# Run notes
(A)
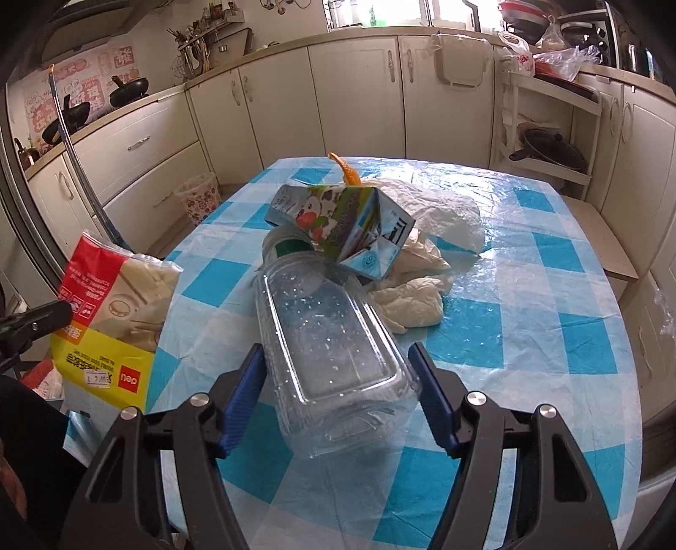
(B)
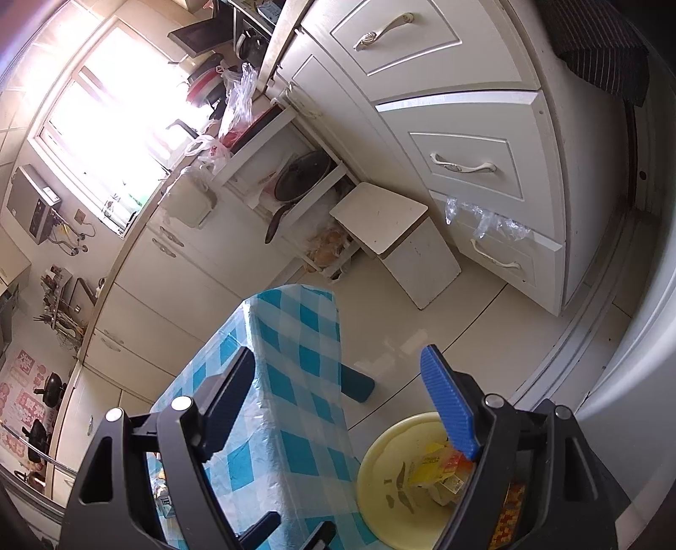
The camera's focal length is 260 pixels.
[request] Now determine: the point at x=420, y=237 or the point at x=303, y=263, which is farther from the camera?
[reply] It's the point at x=303, y=263.
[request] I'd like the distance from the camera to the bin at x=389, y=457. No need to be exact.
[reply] 339 mm, roughly.
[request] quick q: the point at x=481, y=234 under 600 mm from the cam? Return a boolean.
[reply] true
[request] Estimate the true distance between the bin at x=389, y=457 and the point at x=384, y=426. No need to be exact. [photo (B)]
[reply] 271 mm
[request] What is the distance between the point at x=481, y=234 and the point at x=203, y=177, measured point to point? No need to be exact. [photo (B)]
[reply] About 956 mm apart.
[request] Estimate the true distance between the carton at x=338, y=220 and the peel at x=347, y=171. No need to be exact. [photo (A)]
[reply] That's roughly 79 mm.
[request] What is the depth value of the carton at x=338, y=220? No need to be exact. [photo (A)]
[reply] The camera is 131 mm from the carton at x=338, y=220.
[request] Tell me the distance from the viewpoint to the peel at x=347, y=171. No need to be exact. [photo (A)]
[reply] Around 188 mm.
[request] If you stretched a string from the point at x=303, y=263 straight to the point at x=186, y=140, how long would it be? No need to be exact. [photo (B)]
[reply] 1085 mm
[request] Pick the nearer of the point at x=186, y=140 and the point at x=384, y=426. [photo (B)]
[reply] Pretty sure it's the point at x=384, y=426.
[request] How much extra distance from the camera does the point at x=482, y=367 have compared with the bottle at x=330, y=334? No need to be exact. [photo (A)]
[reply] The point at x=482, y=367 sits 31 mm further back.
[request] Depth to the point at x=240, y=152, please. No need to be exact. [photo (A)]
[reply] It's about 1199 mm away.
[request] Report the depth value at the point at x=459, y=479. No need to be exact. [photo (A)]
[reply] Looks like 45 mm.
